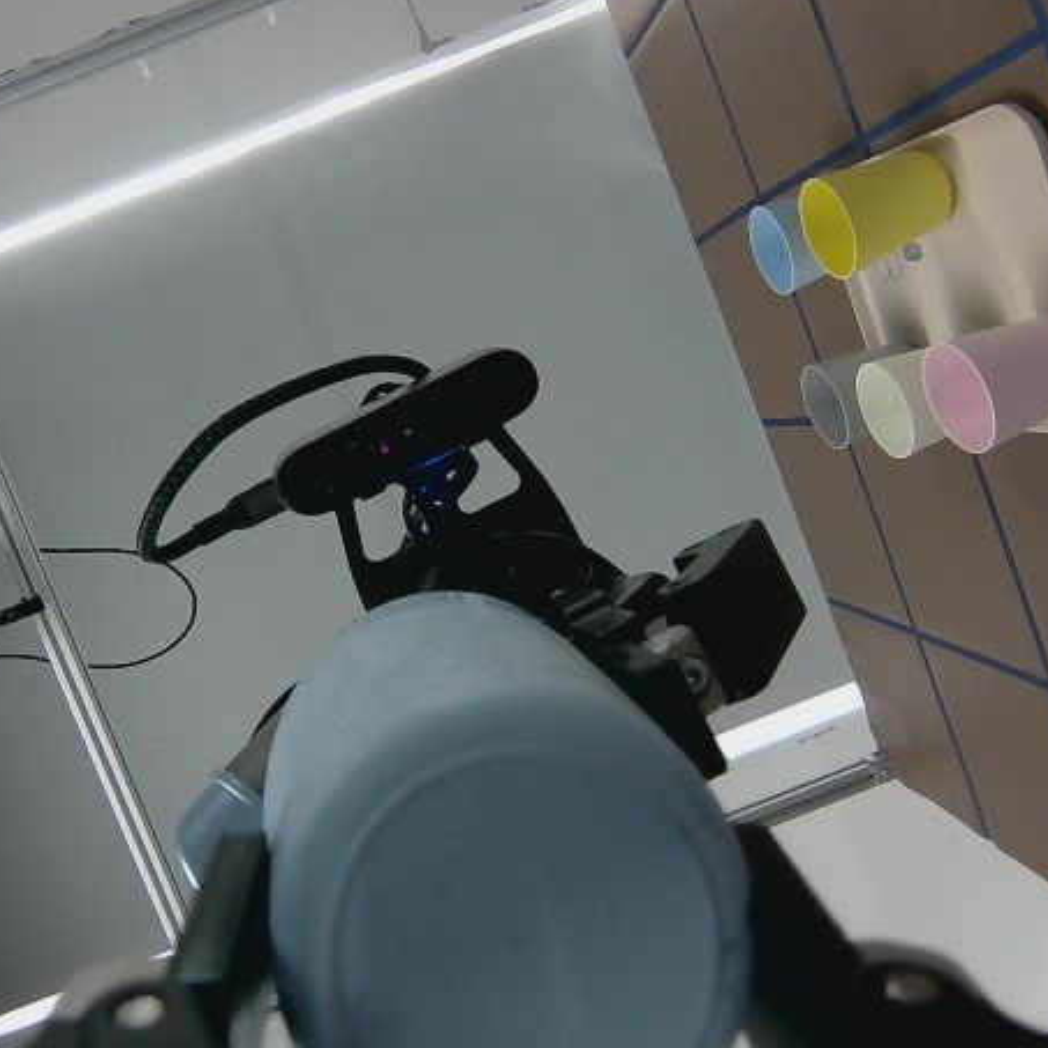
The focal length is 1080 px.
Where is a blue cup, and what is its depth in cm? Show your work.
Position in the image: (790, 267)
Edges: (767, 207), (798, 287)
Size in pixels = √((798 − 767)² + (287 − 207)²) = 86 px
Actual size ≈ 7.0 cm
Distance = focal length × actual size / size in pixels = 1080 × 7.0 / 86 = 87.9 cm
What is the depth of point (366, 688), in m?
0.152
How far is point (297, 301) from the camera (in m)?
2.100
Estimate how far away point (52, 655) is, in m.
1.385
